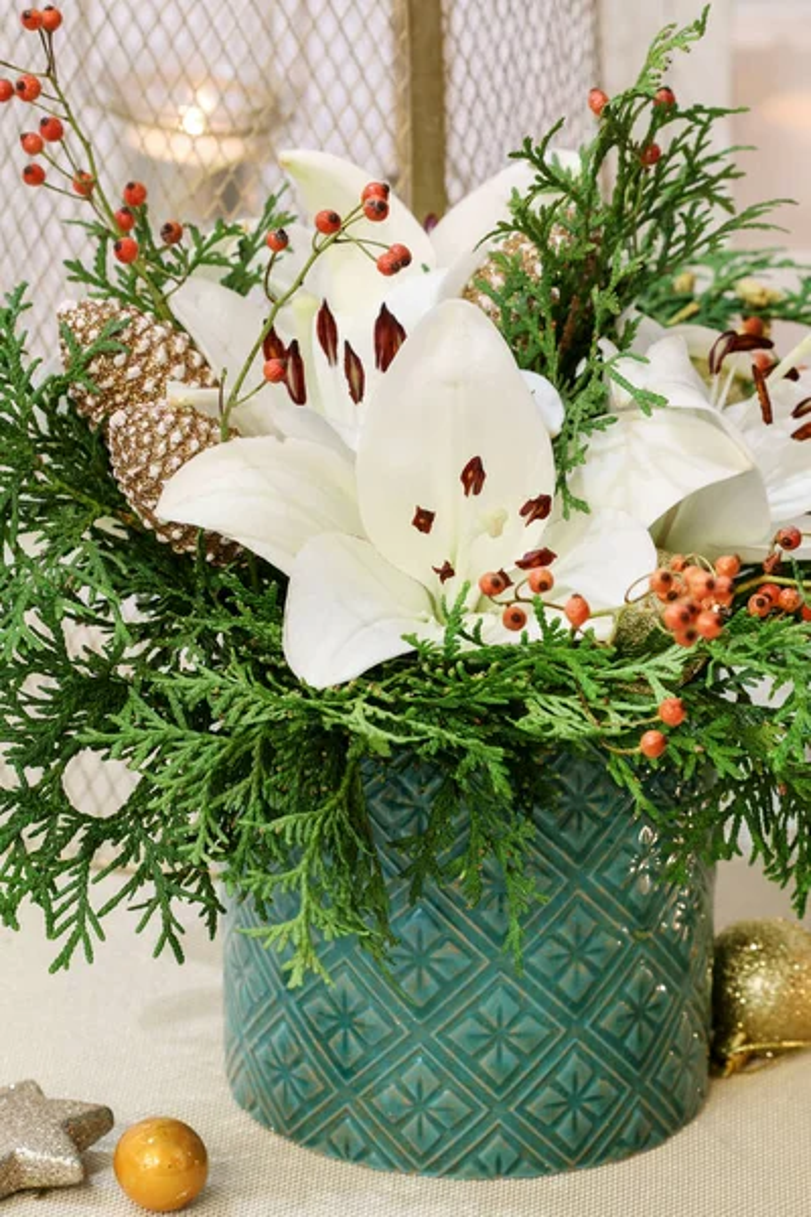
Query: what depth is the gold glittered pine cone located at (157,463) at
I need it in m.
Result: 0.669 meters.
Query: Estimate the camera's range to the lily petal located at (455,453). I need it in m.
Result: 0.668 meters.
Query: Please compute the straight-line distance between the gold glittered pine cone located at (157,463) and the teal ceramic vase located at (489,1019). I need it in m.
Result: 0.199 meters.
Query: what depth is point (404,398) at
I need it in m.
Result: 0.655 meters.
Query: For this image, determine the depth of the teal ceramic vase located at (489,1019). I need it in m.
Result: 0.687 meters.
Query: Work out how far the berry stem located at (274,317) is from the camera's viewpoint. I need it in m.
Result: 0.677 meters.
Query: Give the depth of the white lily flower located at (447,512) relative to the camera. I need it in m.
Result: 0.677 meters.
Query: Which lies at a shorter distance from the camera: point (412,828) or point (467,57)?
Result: Point (412,828).
